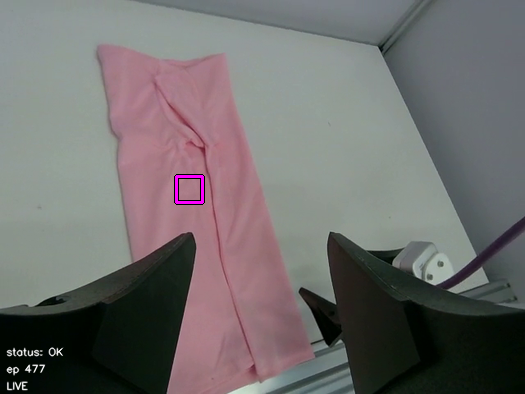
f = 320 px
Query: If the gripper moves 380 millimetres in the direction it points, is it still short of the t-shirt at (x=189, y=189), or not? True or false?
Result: false
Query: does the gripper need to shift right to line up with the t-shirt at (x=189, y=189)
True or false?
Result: false
